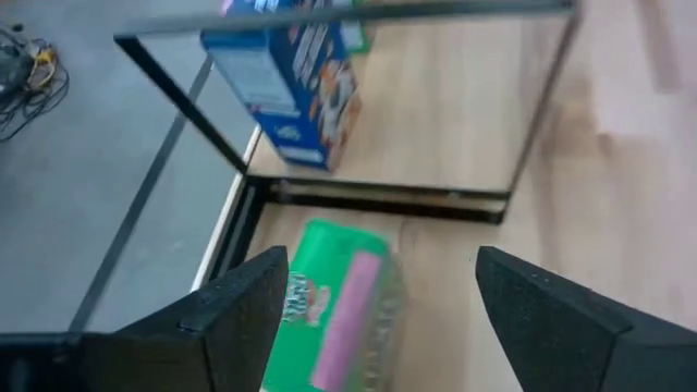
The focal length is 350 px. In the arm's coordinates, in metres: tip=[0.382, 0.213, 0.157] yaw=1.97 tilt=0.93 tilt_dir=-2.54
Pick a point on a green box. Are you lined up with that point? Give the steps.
Green box: at (339, 310)
Where the gripper would land, going straight down: (426, 344)
Error right in the picture ≈ -0.025 m
Error up in the picture ≈ -0.006 m (measured parallel to the ground, though from here the point appears above the landing spot)
Picture right, in the arm's axes = (cos(yaw), sin(yaw)) = (cos(1.97), sin(1.97)) = (-0.389, 0.921)
Picture up, in the arm's axes = (-sin(yaw), cos(yaw)) = (-0.921, -0.389)
Move = error right * picture right + error up * picture up = -0.025 * (-0.389, 0.921) + (-0.006) * (-0.921, -0.389) = (0.015, -0.021) m
Goal = tip + move = (0.382, 0.213) + (0.015, -0.021) = (0.397, 0.192) m
Length of the move = sqrt(0.015^2 + (-0.021)^2) = 0.026 m
Lined up (within 0.02 m)? 0.026 >= 0.02, so no
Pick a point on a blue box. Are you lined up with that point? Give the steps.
Blue box: at (290, 71)
Where the gripper would land, going straight down: (426, 344)
Error right in the picture ≈ -0.046 m
Error up in the picture ≈ 0.114 m
Picture right, in the arm's axes = (cos(yaw), sin(yaw)) = (cos(1.97), sin(1.97)) = (-0.389, 0.921)
Picture up, in the arm's axes = (-sin(yaw), cos(yaw)) = (-0.921, -0.389)
Move = error right * picture right + error up * picture up = -0.046 * (-0.389, 0.921) + 0.114 * (-0.921, -0.389) = (-0.087, -0.087) m
Goal = tip + move = (0.382, 0.213) + (-0.087, -0.087) = (0.295, 0.126) m
Length of the move = sqrt((-0.087)^2 + (-0.087)^2) = 0.123 m
Lined up (within 0.02 m)? 0.123 >= 0.02, so no
